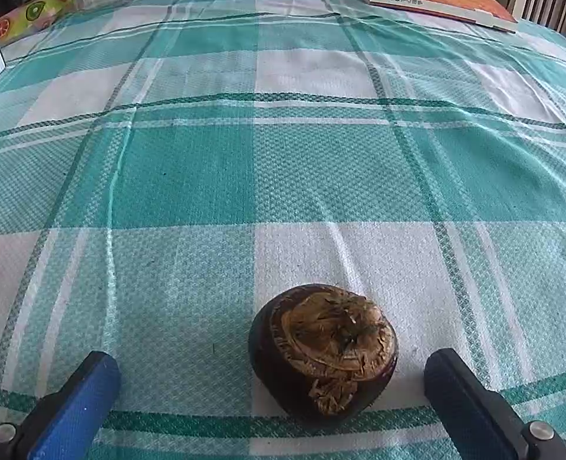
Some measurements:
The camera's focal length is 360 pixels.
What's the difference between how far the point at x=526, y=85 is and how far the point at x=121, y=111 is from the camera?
4.6 cm.
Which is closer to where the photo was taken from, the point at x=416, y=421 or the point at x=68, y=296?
The point at x=416, y=421.
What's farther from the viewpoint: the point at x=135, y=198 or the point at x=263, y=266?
The point at x=135, y=198.
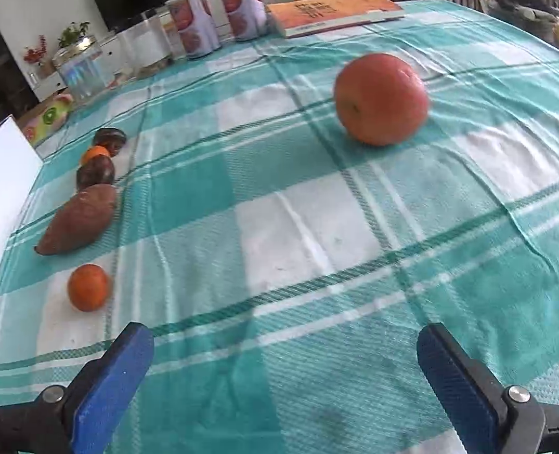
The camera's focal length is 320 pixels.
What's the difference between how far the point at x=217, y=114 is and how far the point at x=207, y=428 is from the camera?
19.0 cm.
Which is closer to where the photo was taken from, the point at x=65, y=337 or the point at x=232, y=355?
The point at x=232, y=355.
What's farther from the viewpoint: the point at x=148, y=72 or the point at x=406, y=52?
The point at x=148, y=72.
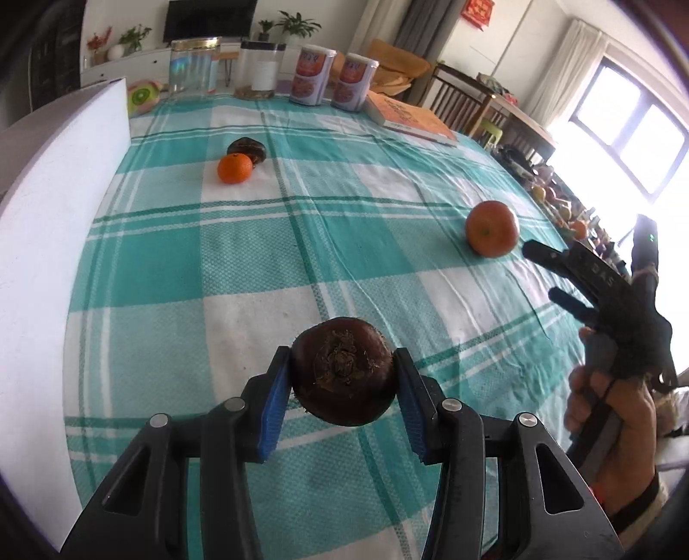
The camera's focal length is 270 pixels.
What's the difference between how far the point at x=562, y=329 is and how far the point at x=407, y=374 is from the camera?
18.0 cm.
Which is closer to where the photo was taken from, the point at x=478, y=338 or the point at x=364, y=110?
The point at x=478, y=338.
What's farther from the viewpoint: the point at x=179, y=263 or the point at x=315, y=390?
The point at x=179, y=263.
